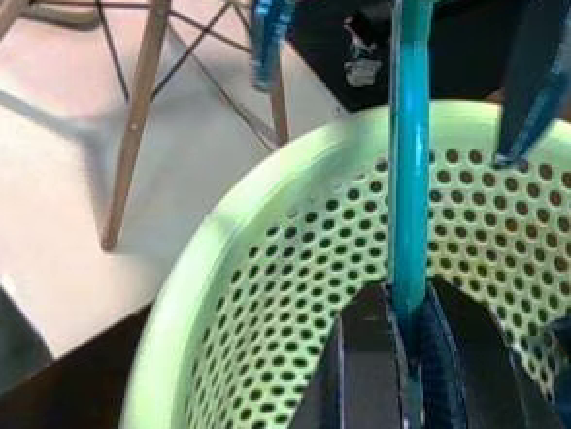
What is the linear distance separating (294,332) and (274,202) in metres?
0.069

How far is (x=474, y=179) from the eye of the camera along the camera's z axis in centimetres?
34.8

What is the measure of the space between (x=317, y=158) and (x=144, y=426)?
5.18 inches

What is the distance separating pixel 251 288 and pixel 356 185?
0.224ft

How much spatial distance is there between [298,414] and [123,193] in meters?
1.074

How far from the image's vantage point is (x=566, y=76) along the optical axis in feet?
0.533

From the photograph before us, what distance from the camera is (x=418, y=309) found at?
99 mm

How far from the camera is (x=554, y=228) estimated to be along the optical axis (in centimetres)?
35.1

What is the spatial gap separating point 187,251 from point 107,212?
1.008m

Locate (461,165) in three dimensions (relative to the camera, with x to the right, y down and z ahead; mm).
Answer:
(79, -22, 346)

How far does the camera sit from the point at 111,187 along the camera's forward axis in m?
1.251

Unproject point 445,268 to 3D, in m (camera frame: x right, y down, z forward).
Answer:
(0.077, 0.026, 0.373)

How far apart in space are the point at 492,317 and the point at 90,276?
3.663ft

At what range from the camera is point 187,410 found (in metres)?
0.223

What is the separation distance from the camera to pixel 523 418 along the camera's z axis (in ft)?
0.251

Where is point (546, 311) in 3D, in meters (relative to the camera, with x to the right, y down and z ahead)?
(0.124, 0.046, 0.364)

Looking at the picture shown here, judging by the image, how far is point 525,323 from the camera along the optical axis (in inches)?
14.50

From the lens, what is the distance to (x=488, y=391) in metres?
0.079
